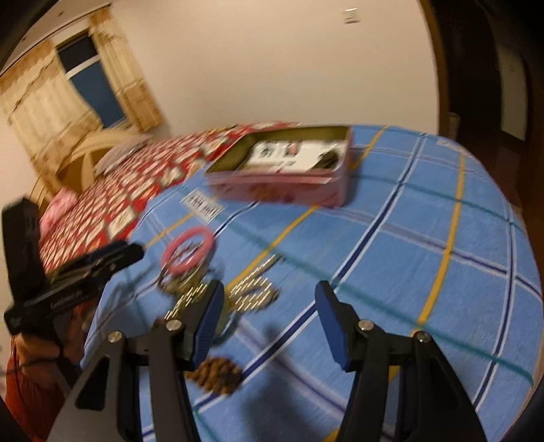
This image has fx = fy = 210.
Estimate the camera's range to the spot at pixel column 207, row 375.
5 inches
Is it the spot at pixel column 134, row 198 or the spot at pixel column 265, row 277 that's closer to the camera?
The spot at pixel column 265, row 277
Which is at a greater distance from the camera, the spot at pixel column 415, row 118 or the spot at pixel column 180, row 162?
The spot at pixel column 415, row 118
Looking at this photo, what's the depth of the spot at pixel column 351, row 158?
11 inches
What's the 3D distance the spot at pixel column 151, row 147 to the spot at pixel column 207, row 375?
62 inches
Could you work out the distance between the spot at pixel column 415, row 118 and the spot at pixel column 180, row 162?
49 inches
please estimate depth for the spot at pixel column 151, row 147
50 inches
